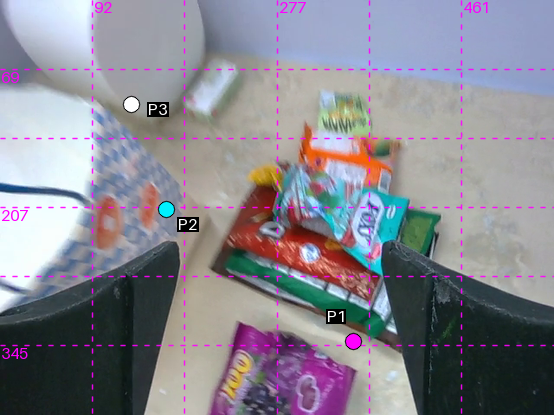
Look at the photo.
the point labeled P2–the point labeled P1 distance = 29 cm
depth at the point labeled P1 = 44 cm
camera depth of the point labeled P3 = 54 cm
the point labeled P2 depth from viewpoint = 39 cm
